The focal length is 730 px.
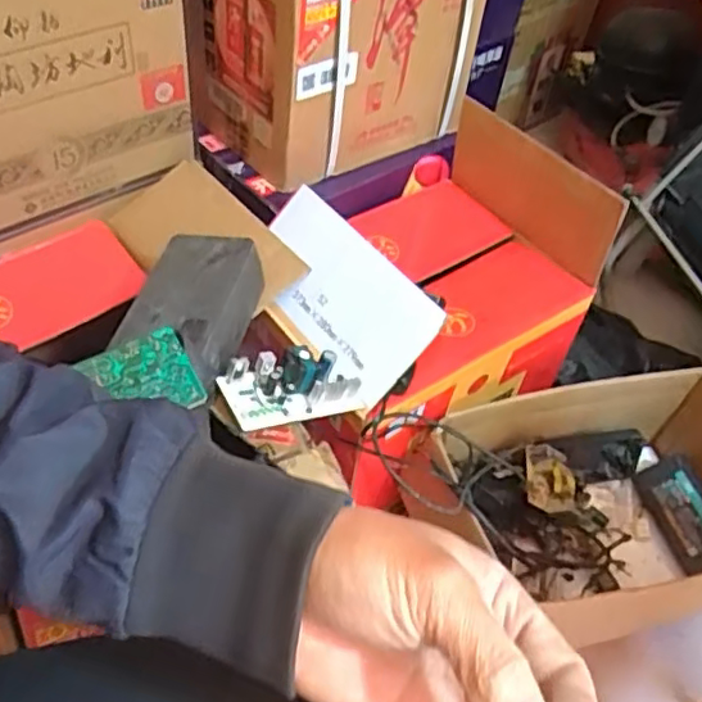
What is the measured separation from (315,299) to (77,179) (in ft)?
1.12

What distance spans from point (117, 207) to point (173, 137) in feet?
0.39

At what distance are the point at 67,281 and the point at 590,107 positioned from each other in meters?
1.02

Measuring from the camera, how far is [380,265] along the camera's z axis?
2.701 ft

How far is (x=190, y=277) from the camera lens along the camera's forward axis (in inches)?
30.98

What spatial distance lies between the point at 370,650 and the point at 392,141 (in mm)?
834

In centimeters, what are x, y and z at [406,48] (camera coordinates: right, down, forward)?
(6.7, -37.8, 91.7)

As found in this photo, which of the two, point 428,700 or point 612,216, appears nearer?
point 428,700

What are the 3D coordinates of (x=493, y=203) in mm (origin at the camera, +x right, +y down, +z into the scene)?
(197, -206, 1034)

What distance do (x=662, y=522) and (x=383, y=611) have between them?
85.3 centimetres

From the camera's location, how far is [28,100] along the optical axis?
791 mm

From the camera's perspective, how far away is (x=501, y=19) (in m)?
1.29

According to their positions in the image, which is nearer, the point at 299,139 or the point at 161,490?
the point at 161,490

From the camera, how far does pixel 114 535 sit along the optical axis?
27.9 cm

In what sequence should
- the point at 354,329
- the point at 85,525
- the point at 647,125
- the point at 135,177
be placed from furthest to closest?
the point at 647,125, the point at 135,177, the point at 354,329, the point at 85,525

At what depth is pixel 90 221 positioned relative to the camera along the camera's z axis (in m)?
0.94

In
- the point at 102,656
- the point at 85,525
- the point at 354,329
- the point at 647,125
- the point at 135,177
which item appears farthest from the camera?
the point at 647,125

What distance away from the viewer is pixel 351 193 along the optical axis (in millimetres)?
1020

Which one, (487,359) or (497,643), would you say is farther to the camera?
(487,359)

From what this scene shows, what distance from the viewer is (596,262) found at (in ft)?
3.04

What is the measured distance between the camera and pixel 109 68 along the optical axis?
83.3cm

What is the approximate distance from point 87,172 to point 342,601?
784 mm

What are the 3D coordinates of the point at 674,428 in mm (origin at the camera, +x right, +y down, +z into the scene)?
(453, 108, 1060)
